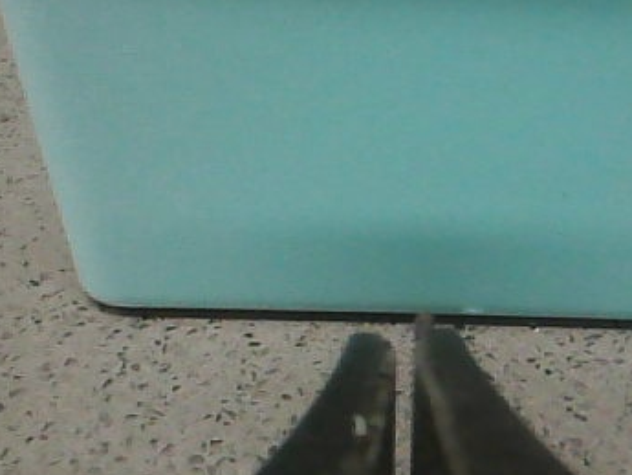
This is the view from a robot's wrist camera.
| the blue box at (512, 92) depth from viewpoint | 169 mm |
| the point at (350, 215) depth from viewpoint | 190 mm |
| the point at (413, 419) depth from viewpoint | 106 mm |
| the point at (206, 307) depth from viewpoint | 211 mm |
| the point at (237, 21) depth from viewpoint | 163 mm |
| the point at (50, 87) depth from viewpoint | 176 mm |
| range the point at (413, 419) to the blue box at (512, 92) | 84 mm |
